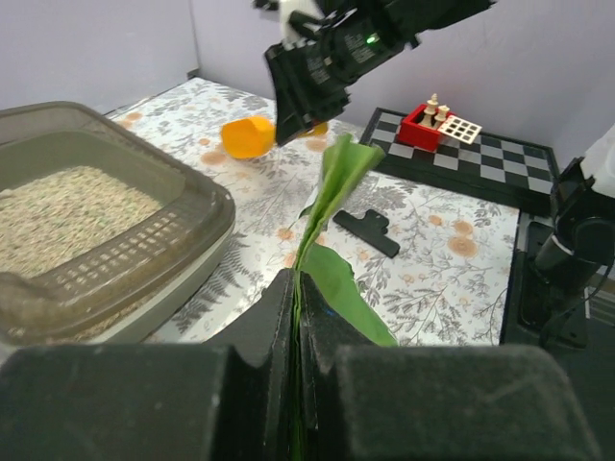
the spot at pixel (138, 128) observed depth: 0.67 m
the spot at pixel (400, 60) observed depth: 0.67 m
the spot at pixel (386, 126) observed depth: 0.66 m
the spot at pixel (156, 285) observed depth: 0.34 m
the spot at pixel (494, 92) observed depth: 0.64 m
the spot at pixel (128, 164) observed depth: 0.51 m
